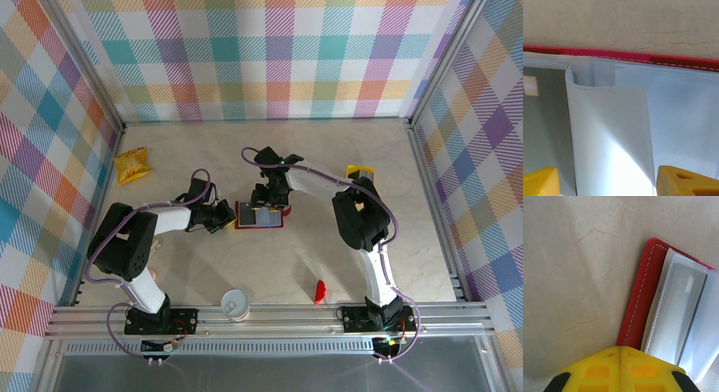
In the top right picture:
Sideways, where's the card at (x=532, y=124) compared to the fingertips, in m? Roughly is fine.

left: 0.04 meters

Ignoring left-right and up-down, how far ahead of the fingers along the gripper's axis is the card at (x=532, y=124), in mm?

approx. 36 millimeters

